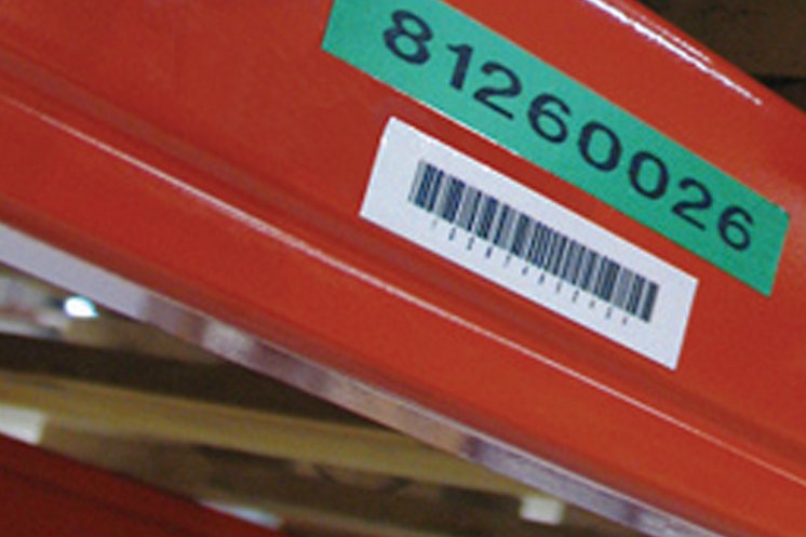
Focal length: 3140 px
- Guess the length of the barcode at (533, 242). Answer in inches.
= 2.1
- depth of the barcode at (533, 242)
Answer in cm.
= 62.1
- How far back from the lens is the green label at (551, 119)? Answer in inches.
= 24.7
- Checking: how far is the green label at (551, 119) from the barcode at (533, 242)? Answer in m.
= 0.025
